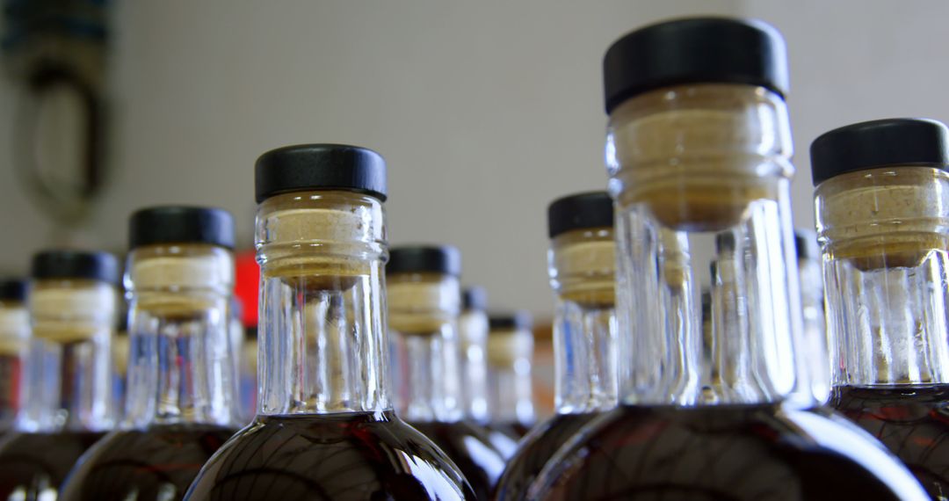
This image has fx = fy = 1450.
Q1. the depth at the black plastic cap at (696, 57)?
A1. 0.250 metres

Q2. How long is the black plastic cap at (696, 57) physically?
A2. 0.032 metres

